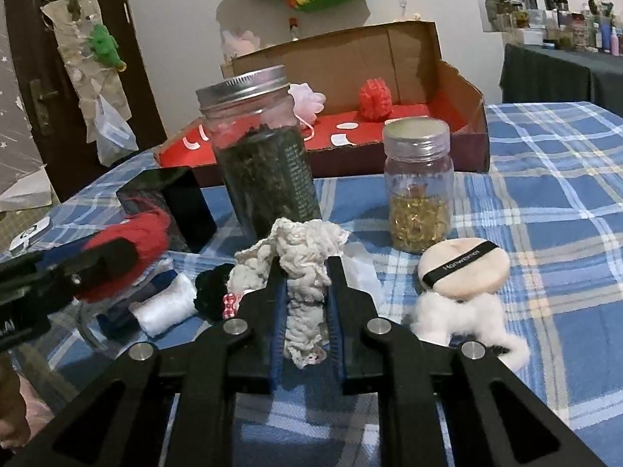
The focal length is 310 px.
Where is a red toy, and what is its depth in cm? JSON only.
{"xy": [374, 96], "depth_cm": 41.8}
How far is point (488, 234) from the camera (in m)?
0.18
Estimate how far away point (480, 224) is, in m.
0.19
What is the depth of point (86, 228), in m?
0.34
